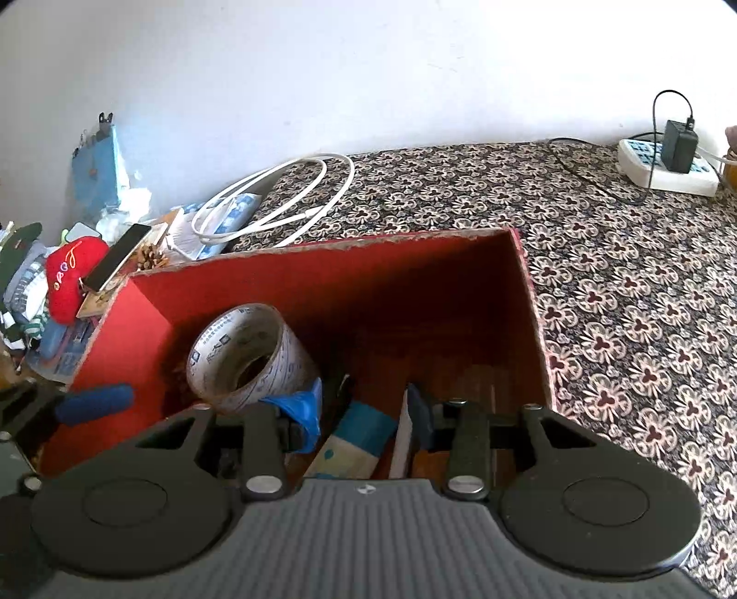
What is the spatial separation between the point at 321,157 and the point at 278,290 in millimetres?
411

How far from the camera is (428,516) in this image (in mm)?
49

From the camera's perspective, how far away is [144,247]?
466 mm

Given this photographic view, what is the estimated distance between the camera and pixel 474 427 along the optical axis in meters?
0.08

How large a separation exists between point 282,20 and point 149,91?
318 mm

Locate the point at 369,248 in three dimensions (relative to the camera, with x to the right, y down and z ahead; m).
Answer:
(0.001, -0.029, 0.187)

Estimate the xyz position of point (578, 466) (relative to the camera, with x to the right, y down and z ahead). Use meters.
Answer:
(0.044, 0.034, 0.055)

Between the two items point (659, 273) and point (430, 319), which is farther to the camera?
point (659, 273)

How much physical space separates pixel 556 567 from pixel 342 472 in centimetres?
19.1

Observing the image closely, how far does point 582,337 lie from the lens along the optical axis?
244mm

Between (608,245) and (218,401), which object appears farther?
(608,245)

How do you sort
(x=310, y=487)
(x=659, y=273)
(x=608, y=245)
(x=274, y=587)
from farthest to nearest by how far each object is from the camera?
(x=608, y=245) → (x=659, y=273) → (x=310, y=487) → (x=274, y=587)

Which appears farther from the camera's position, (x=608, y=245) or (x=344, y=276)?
(x=608, y=245)

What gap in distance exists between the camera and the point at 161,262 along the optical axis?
1.559ft

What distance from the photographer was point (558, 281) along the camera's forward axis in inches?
11.23

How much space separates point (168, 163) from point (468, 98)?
60.7 centimetres

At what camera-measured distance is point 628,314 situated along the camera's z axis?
24.2cm

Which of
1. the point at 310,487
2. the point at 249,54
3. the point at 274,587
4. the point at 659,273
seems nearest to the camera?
the point at 274,587

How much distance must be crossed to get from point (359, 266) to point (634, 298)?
0.26 m

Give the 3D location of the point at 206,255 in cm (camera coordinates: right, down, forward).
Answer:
(-23.7, -6.7, 46.5)

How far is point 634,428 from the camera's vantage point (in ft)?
0.60

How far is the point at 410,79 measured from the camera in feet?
1.44

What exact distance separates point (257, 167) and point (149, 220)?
271 millimetres
